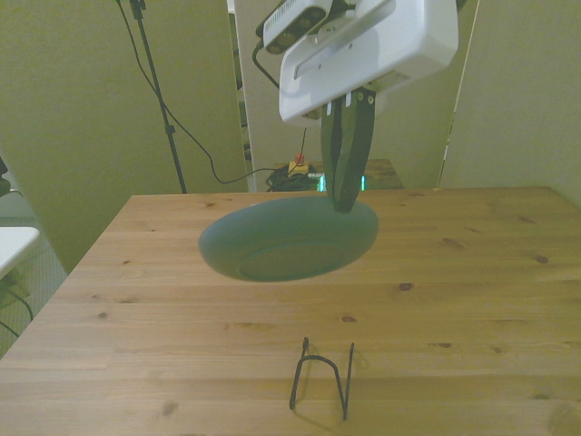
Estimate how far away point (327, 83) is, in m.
0.316
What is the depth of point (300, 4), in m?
0.324
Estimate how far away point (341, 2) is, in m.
0.294
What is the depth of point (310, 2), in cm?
30.3
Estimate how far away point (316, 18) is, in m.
0.322
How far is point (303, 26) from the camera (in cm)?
33.7
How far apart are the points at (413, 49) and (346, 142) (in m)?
0.087
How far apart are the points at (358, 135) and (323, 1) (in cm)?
11.9
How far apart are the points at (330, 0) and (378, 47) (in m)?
0.074
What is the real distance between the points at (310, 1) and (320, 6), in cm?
1.1
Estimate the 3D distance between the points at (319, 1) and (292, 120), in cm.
11.6
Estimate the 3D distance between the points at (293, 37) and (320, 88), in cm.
7.5
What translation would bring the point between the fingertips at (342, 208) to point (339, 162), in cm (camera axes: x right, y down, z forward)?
-0.4, -4.0, -0.9
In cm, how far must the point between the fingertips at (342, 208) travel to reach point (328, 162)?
4.4
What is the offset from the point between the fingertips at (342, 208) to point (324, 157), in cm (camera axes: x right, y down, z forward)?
-1.5, -4.7, 1.0
